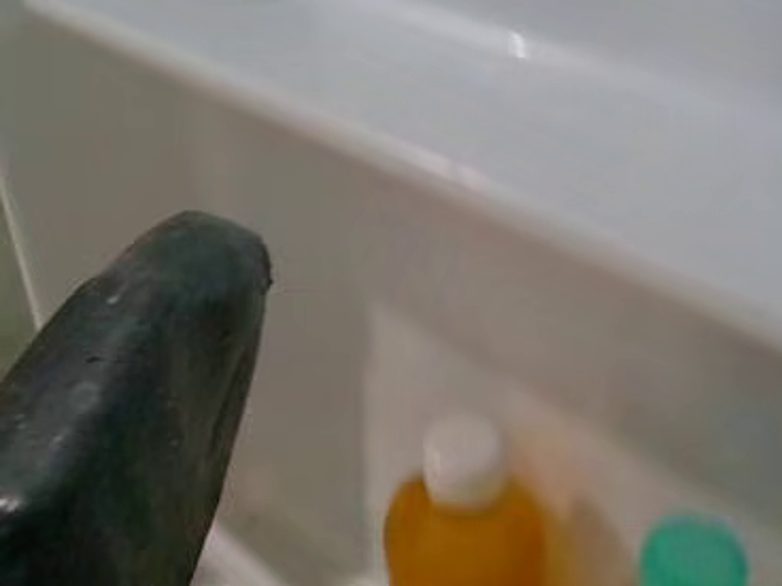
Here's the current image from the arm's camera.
[request] If you slide a sheet of paper down over the printed photo from its top edge, which of the white cap seen at <464, 449> or the green cap seen at <691, 572> gets hidden first?
[reply] The white cap.
[request] Taking min over x of the image's centre point and the green cap seen at <691, 572>, which would be picked, the object or the centre?
[reply] The centre.
[request] If the robot finishes with the green cap seen at <691, 572> and moves on to the orange juice bottle seen at <464, 540>, is its sideways motion in the image to the left or right?
[reply] Left.
